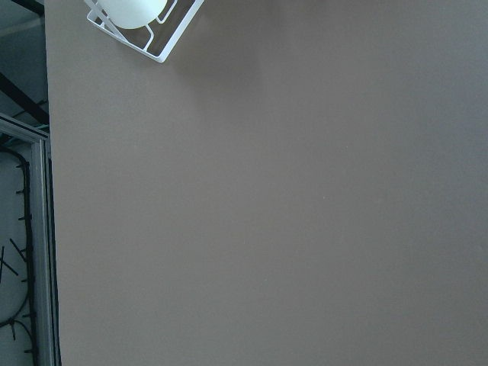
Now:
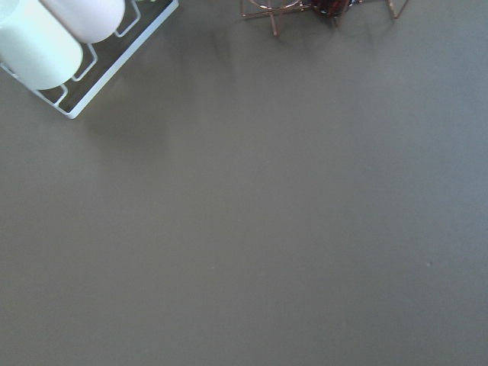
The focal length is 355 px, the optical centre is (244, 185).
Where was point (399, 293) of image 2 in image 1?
[473, 246]
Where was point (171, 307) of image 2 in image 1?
[229, 262]
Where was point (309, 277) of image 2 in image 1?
[371, 231]
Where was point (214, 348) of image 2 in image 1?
[274, 301]
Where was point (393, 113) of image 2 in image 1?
[464, 51]
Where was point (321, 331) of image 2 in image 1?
[386, 285]
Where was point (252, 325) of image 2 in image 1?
[313, 279]
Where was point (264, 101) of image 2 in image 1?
[317, 47]
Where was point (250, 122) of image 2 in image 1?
[303, 70]
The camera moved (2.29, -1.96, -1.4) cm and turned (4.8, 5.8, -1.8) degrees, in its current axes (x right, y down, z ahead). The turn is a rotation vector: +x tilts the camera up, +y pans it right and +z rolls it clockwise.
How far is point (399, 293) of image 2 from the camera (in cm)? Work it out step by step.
In image 1: (473, 246)
Lens distortion: small
Corrected for the turn = (473, 246) rotated by (-4.8, -5.8, 1.8) degrees = (426, 279)
Parallax in x = 426 − 399 = 27 px
Pixels from centre = 426 − 244 = 182 px
Depth = (focal length × move right − pixels from centre × move ahead) ÷ parallax = (355 × 2.29 − 182 × (-1.4)) ÷ 27 = (812.95 − (-254.8)) ÷ 27 = 1067.75 ÷ 27 = 39.5 cm
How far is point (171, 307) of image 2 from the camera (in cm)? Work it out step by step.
In image 1: (229, 262)
Lens distortion: small
Corrected for the turn = (229, 262) rotated by (-4.8, -5.8, 1.8) degrees = (189, 294)
Parallax in x = 189 − 171 = 18 px
Pixels from centre = 189 − 244 = -55 px
Depth = (focal length × move right − pixels from centre × move ahead) ÷ parallax = (355 × 2.29 − (-55) × (-1.4)) ÷ 18 = (812.95 − 77) ÷ 18 = 735.95 ÷ 18 = 40.9 cm
